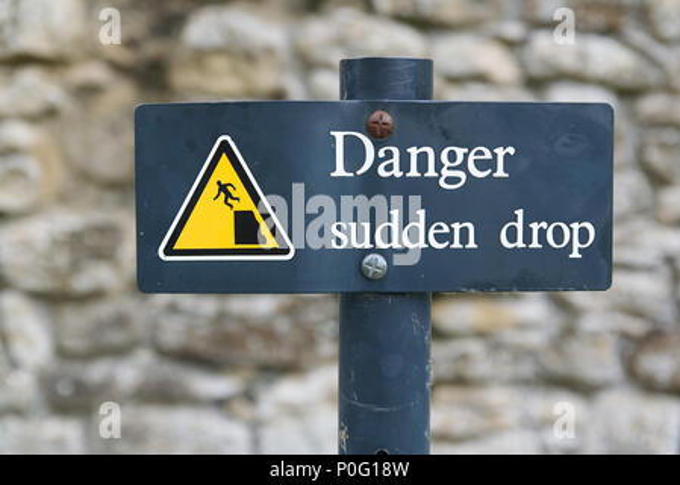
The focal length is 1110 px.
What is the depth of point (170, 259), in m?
0.59
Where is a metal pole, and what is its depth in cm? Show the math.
Location: (383, 319)
Edges: (383, 452), (386, 58)
Size in the image = sqrt((386 - 383)^2 + (452 - 58)^2) = 394 px
Physical size: about 21.0 cm
Distance = focal length * physical size / size in the image = 1110 * 21.0 / 394 = 59.2 cm
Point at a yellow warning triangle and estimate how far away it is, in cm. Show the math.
Location: (226, 215)
Edges: (217, 140), (233, 258)
Size in the image = sqrt((233 - 217)^2 + (258 - 140)^2) = 119 px
Physical size: about 6.3 cm
Distance = focal length * physical size / size in the image = 1110 * 6.3 / 119 = 58.8 cm
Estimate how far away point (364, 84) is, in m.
0.59
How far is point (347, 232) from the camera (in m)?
0.58
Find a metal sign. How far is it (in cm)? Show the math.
Location: (373, 197)
Edges: (137, 193), (609, 197)
Size in the image = sqrt((609 - 137)^2 + (197 - 193)^2) = 472 px
Physical size: about 25.0 cm
Distance = focal length * physical size / size in the image = 1110 * 25.0 / 472 = 58.8 cm
